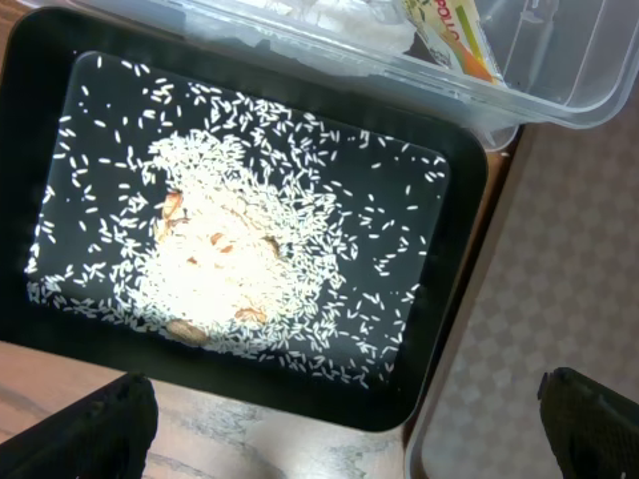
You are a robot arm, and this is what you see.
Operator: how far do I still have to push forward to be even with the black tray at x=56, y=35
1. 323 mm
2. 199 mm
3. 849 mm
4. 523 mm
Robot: 2. 199 mm
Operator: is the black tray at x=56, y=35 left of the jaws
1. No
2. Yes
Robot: 2. Yes
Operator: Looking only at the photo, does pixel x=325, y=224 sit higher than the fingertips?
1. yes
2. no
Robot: 1. yes
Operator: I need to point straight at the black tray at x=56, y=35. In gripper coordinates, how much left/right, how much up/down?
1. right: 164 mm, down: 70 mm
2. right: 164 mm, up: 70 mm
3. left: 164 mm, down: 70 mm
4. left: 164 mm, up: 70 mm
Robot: 4. left: 164 mm, up: 70 mm
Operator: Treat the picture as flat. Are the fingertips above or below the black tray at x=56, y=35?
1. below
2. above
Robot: 1. below
